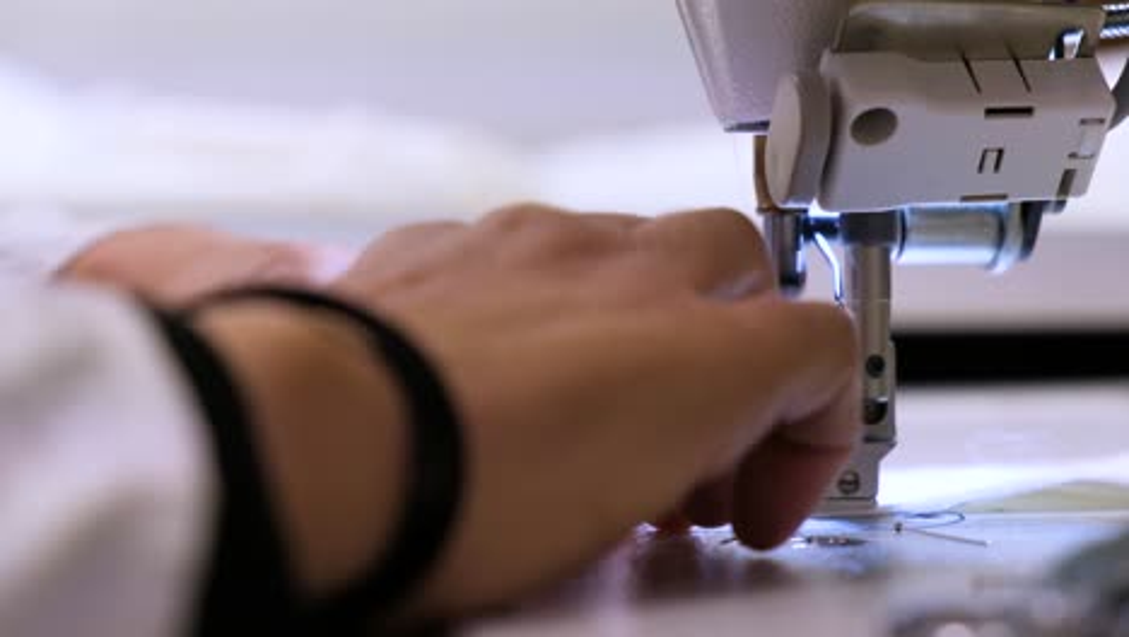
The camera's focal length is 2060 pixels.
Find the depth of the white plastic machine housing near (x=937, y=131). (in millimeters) I'd estimate 450 millimeters.
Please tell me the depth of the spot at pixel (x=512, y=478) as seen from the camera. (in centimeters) Depth: 31.1 centimeters.
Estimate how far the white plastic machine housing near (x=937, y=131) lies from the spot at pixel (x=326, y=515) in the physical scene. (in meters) Looks like 0.208 meters.
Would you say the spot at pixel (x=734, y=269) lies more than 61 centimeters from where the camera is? nope
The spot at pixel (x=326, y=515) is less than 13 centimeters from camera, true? nope
